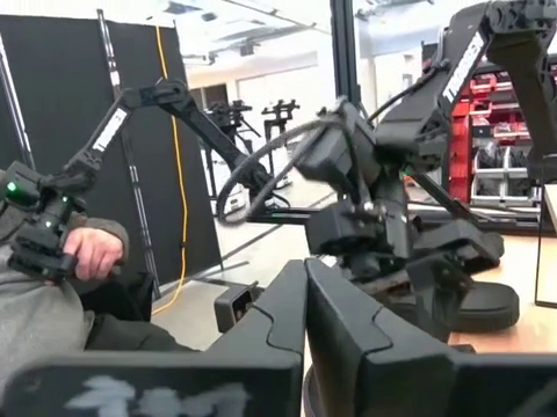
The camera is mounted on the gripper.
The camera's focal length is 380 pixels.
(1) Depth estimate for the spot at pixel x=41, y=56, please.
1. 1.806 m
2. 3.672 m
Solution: 1. 1.806 m
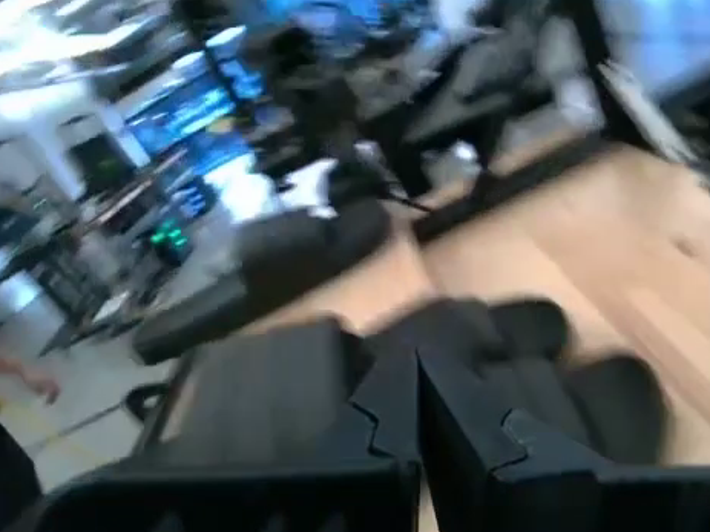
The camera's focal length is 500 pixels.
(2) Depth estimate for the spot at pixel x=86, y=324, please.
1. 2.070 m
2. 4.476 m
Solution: 2. 4.476 m
